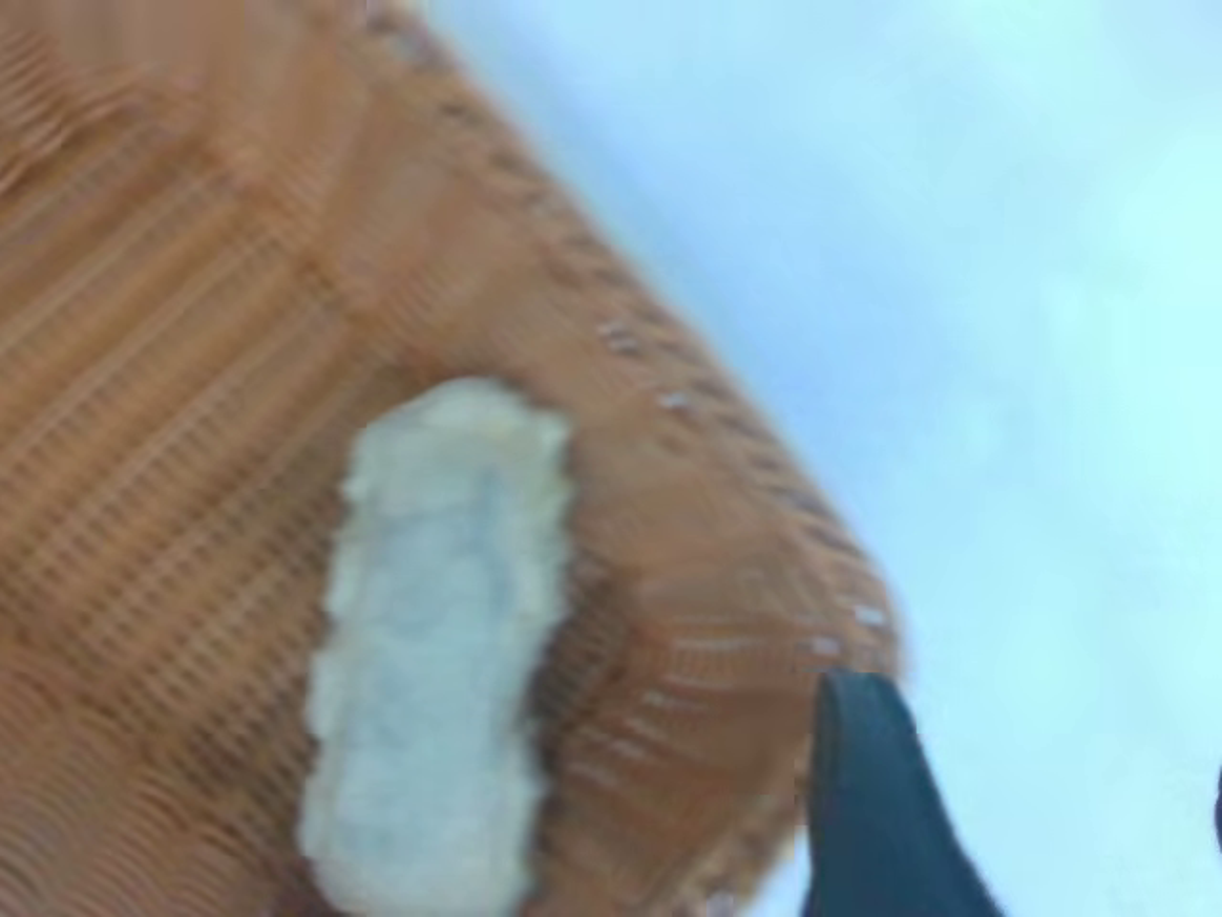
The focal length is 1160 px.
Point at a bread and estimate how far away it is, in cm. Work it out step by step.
Pixel: (442, 633)
Endpoints: (327, 636), (537, 662)
Apparent size = √((537 - 327)² + (662 - 636)²) = 212 px
Real size ≈ 5.7 cm
Distance from the camera = focal length × real size / apparent size = 1160 × 5.7 / 212 = 31.2 cm
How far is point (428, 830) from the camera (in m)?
0.30
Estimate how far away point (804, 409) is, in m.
0.40
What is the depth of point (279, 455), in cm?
34.0
